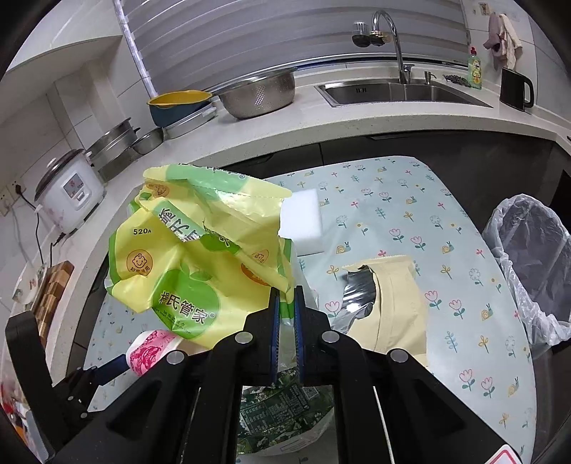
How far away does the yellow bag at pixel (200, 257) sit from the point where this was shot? 13.4 centimetres
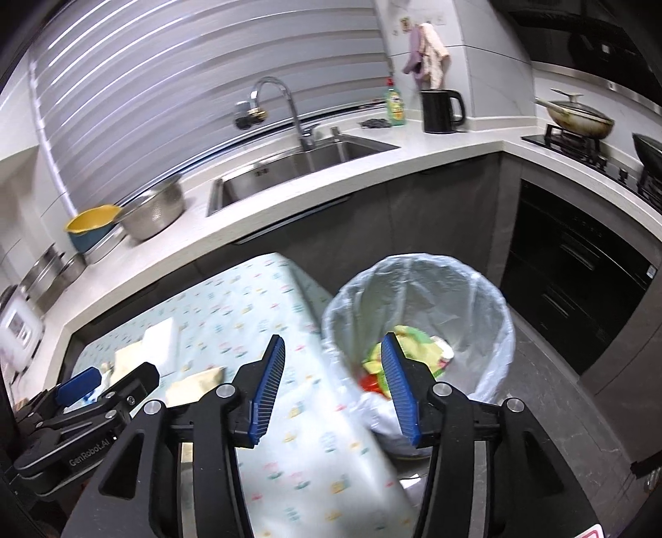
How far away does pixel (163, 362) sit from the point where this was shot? 30.8 centimetres
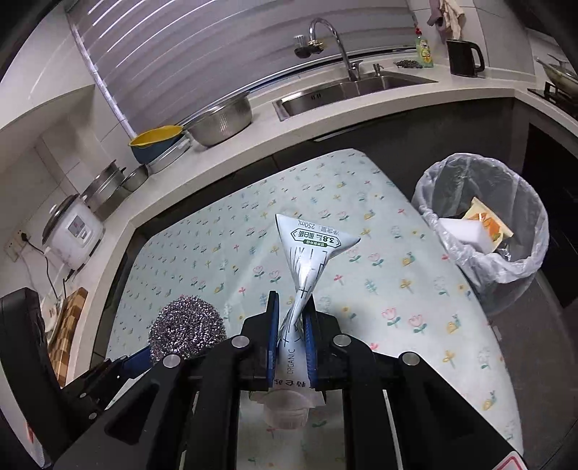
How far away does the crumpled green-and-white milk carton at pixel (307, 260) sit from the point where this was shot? 10.0 centimetres
